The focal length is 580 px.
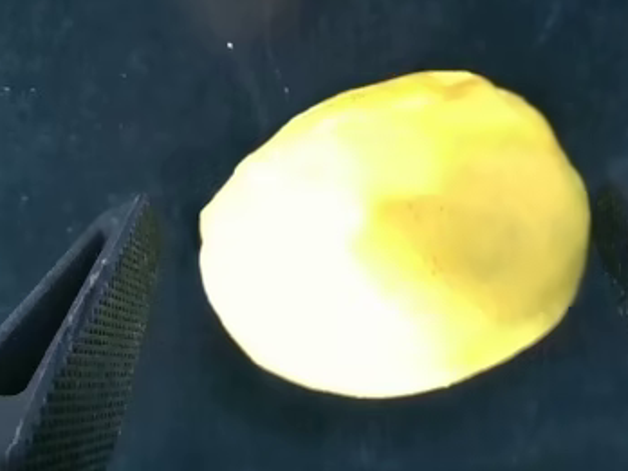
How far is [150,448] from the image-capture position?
0.587 ft

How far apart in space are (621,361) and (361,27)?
0.128m

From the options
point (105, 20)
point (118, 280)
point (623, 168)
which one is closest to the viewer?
point (118, 280)

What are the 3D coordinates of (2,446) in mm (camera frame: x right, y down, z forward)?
(-38, 26, 72)

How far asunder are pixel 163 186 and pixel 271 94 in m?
0.036

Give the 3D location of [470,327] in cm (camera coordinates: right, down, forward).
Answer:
(2.7, 1.6, 10.0)

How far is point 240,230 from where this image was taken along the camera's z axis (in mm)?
109

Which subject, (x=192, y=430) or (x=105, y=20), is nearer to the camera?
(x=105, y=20)

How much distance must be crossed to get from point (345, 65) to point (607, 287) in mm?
99

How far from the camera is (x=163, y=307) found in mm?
160

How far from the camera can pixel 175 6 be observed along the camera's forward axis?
129 mm

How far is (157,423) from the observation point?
0.574 feet

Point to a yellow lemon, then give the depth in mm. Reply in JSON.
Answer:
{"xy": [390, 237], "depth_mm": 92}

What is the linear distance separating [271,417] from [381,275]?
10.0 centimetres

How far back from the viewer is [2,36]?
13.0 cm

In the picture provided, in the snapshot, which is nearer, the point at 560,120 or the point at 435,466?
the point at 560,120

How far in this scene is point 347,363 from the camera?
4.19 inches

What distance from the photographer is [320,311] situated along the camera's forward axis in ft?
0.335
